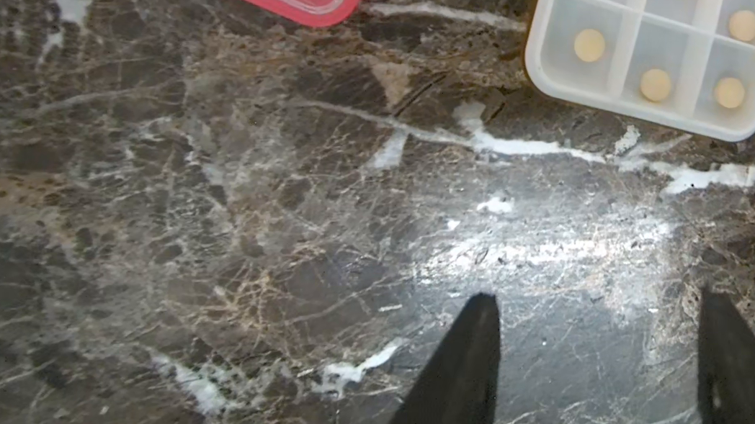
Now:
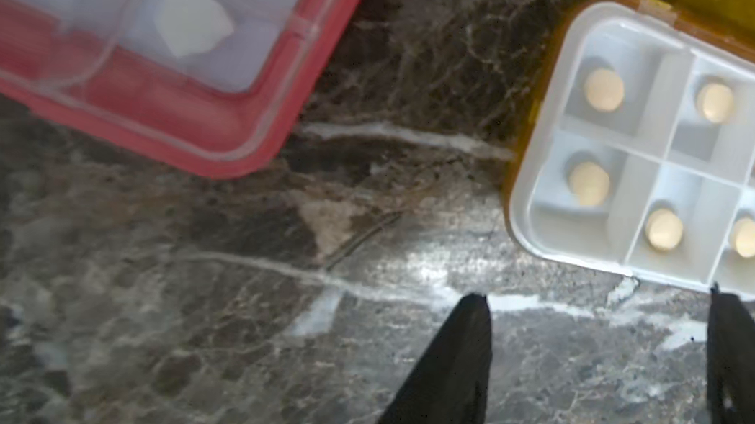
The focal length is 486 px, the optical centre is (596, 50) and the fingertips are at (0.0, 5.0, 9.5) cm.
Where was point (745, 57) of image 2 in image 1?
out of view
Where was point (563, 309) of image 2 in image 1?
[579, 154]
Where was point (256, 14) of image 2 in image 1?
out of view
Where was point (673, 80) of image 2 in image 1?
out of view
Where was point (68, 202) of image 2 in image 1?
[218, 62]
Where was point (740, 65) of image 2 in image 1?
out of view
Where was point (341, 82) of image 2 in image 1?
out of view
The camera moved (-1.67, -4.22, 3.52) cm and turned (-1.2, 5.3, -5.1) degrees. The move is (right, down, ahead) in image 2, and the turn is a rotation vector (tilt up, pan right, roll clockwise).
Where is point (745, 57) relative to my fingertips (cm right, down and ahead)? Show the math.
In image 1: out of view, so can't triangulate
Estimated depth ≈ 14.7 cm
Right of the camera = (x − centre x) × depth ÷ focal length = (745 − 596) × 14.7 ÷ 486 = 4.5 cm
Down from the camera = (y − centre y) × depth ÷ focal length = (57 − 50) × 14.7 ÷ 486 = 0.2 cm
Offset = (right, down, depth) − fingertips = (4.5, 0.2, 14.7) − (0.0, 5.0, 9.5) = (4.5, -4.8, 5.2) cm
Would the fingertips close on that exact spot? no
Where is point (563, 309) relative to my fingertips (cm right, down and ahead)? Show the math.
In image 1: (579, 154)
Lens distortion: small
With the camera's turn undone = (579, 154) rotated by (1.2, -5.3, 5.1) degrees = (525, 140)
Shift in y = 140 − 309 = -169 px
Pixels from centre = 140 − 50 = 90 px
Depth = (focal length × move down − pixels from centre × move ahead) ÷ shift = (486 × (-4.22) − 90 × 3.52) ÷ (-169) = (-2050.92 − 316.8) ÷ (-169) = -2367.72 ÷ (-169) = 14.0 cm
Right of the camera ≈ -0.9 cm
Down from the camera ≈ 7.0 cm
Offset = (right, down, depth) − fingertips = (-0.9, 7.0, 14.0) − (0.0, 5.0, 9.5) = (-0.9, 2.0, 4.5) cm
Would the fingertips close on that exact spot? no
